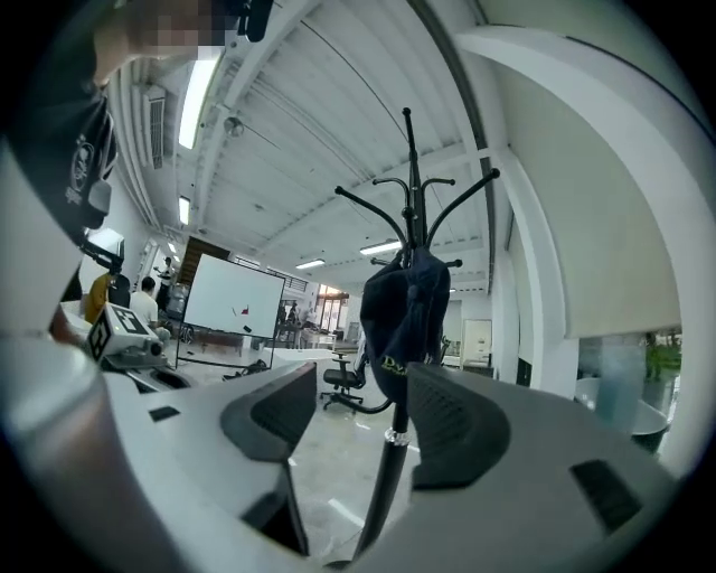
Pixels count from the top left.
In the comparison between the cap seen at (405, 319) and the whiteboard seen at (232, 303), the closer to the camera is the cap.
The point at (301, 200) is at a depth of 247 cm.
The real-world distance between the cap seen at (405, 319) and the point at (450, 241) is approximately 334 cm.
When the point at (231, 287) and the point at (338, 375) are compared by distance to the camera, the closer is the point at (231, 287).
